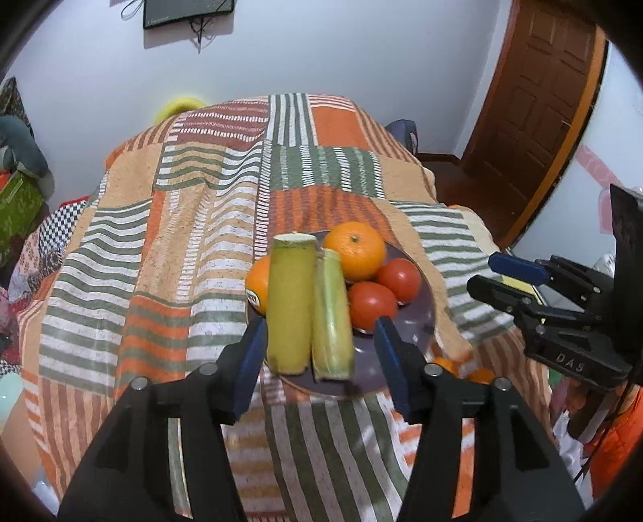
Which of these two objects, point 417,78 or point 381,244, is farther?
point 417,78

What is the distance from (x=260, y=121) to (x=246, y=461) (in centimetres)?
54.6

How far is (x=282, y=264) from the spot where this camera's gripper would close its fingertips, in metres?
0.064

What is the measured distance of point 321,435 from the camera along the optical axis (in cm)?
16.4

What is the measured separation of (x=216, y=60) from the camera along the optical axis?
2.484 feet

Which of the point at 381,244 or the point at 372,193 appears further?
the point at 372,193

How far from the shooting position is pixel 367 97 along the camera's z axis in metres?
1.212

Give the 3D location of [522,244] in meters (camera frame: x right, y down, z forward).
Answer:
(1.066, -0.076, 0.996)

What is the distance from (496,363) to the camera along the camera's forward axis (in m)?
0.207

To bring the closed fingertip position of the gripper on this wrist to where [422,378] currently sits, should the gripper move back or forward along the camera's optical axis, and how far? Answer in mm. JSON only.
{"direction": "back", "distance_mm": 55}

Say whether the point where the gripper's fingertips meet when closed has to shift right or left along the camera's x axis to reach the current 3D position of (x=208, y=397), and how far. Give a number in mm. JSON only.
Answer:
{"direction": "left", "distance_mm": 36}

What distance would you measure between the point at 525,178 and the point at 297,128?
1.794 metres

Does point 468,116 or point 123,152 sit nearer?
point 123,152

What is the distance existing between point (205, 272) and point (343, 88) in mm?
1307

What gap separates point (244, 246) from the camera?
0.907 ft

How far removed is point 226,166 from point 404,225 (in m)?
0.298

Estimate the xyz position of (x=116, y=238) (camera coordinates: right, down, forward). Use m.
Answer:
(-0.297, -0.029, 0.263)

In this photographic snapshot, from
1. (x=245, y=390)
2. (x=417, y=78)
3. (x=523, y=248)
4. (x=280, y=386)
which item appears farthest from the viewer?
(x=417, y=78)

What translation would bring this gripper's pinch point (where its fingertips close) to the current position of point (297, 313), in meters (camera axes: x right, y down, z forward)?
(-0.018, 0.006, 0.050)

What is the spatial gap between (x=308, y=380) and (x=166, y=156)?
0.400m

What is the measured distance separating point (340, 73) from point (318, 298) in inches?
51.88

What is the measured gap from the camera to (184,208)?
0.966ft

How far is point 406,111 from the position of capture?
1.372 m

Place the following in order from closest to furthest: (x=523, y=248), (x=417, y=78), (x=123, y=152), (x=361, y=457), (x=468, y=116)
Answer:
(x=361, y=457) → (x=123, y=152) → (x=523, y=248) → (x=417, y=78) → (x=468, y=116)

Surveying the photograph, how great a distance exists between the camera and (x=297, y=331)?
180 millimetres

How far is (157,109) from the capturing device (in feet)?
2.621

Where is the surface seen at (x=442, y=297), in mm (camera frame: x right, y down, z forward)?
(142, 46, 264)
